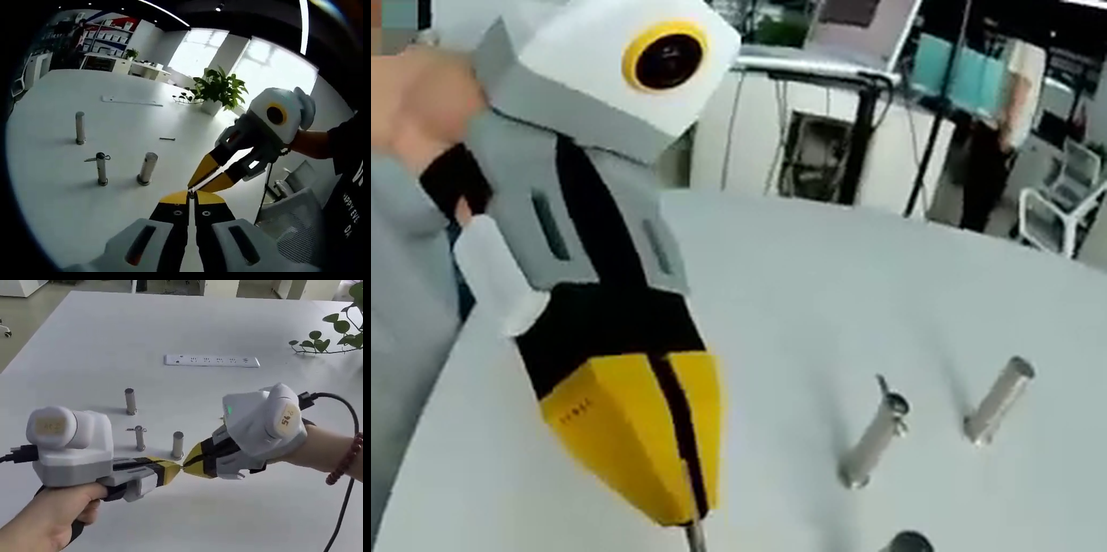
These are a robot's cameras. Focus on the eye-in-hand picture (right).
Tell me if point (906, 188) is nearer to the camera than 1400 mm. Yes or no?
No
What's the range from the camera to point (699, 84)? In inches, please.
5.8 in
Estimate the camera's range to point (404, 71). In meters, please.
0.133 m
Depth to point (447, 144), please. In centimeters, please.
13.1 cm
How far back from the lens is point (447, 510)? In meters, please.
0.165 m
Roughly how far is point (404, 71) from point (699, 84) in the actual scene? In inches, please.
4.7 in
